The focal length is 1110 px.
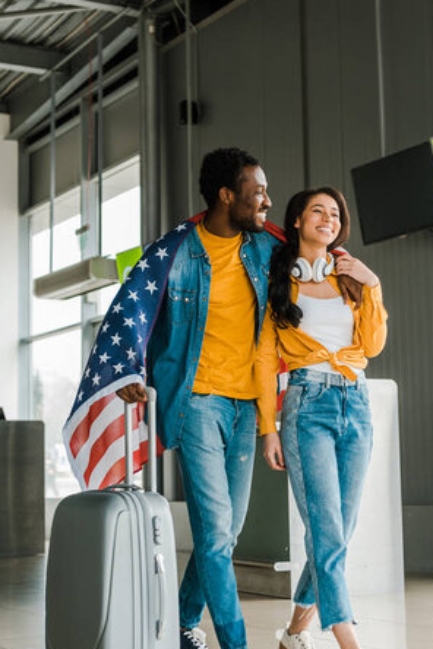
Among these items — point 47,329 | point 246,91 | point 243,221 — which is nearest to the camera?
point 243,221

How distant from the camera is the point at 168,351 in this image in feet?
10.5

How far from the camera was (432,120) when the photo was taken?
728 centimetres

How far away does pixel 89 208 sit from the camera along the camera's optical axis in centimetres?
1267

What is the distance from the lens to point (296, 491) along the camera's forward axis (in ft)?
10.4

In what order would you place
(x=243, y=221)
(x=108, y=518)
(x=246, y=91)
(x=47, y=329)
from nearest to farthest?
(x=108, y=518), (x=243, y=221), (x=246, y=91), (x=47, y=329)

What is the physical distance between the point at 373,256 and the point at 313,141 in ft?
4.24

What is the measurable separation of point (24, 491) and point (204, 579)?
6421 mm

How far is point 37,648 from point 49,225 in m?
10.6

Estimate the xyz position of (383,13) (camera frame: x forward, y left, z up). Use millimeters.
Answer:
(7775, -1181, 2191)

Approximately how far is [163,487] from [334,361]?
7.57m

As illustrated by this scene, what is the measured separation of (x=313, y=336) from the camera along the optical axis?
3.17m

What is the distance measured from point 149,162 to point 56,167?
3.22 meters

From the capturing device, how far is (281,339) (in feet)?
10.6

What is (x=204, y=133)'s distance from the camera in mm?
10209

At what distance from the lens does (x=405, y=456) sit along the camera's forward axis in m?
7.42

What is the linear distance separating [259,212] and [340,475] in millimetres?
799

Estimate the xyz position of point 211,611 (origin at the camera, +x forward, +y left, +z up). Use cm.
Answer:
(305, 1, -79)

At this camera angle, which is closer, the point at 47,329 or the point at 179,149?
the point at 179,149

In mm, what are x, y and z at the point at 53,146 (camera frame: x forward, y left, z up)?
(12949, 1914, 2086)

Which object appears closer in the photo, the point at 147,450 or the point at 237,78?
the point at 147,450

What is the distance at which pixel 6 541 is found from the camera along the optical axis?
29.7 feet

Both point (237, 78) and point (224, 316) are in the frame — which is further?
point (237, 78)
